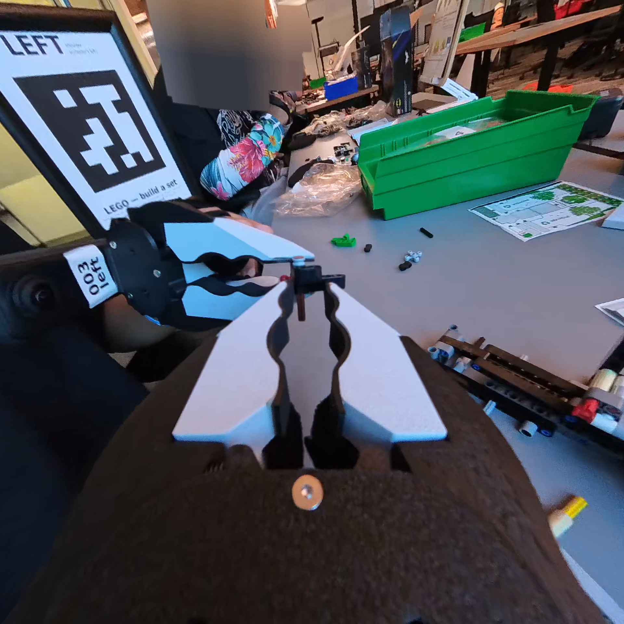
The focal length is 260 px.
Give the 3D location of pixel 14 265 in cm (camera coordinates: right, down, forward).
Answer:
(-15.5, -2.5, 13.7)

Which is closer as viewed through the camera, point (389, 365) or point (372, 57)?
point (389, 365)

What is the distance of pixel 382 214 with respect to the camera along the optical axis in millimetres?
476

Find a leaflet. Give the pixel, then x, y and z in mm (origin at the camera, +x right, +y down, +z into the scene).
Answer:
(547,209), at (323, -141, 359)

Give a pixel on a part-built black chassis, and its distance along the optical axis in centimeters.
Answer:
(513, 374), 18.5 centimeters

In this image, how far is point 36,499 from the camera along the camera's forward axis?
0.17m

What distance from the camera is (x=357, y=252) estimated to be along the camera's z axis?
0.41 m

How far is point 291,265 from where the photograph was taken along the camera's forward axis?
0.16m

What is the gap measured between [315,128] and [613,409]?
153.8 cm

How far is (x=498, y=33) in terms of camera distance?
3010 mm

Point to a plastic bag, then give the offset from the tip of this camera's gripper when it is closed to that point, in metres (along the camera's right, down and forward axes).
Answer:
(317, 192), offset (0.013, -0.249, 0.427)

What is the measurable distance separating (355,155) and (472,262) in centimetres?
54.4

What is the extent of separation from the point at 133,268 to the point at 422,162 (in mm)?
397

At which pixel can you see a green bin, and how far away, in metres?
(473, 152), 0.375 metres

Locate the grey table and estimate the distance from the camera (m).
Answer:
[473, 287], 0.290 m

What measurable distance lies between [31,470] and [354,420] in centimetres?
24.4

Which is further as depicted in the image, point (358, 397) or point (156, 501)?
point (358, 397)

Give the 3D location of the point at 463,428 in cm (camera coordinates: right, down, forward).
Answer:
(3.7, 2.9, 6.5)

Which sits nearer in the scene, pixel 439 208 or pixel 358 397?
pixel 358 397

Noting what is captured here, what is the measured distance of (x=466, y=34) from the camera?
135.51 inches

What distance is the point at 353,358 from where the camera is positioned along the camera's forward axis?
85 millimetres

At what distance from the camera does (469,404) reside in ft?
0.23

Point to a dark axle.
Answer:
(300, 308)
